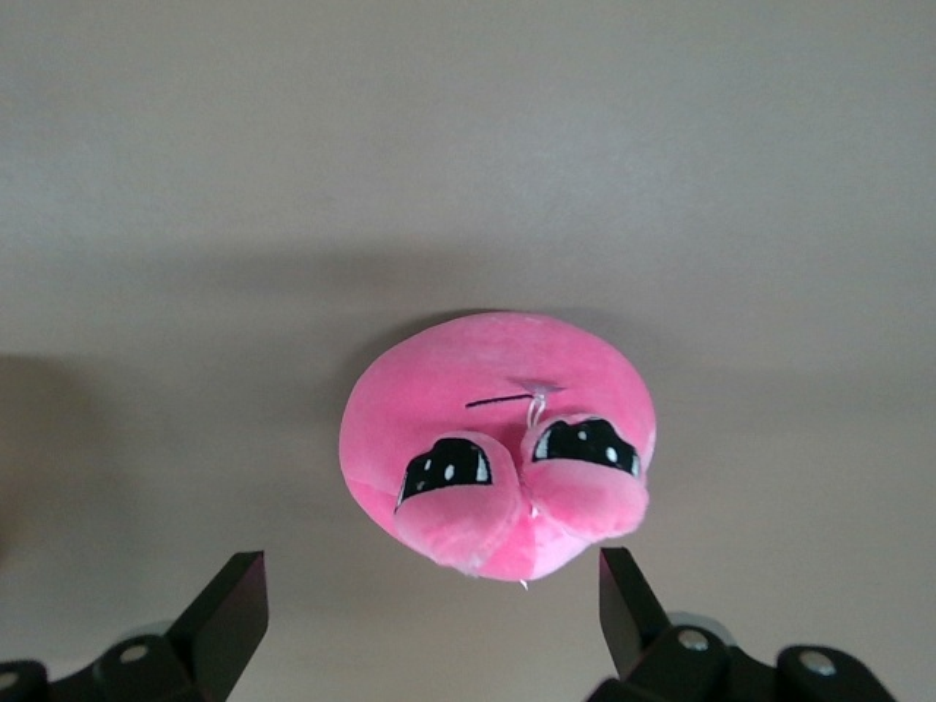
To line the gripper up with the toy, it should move 25 mm right and 7 mm up.
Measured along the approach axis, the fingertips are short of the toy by 112 mm.
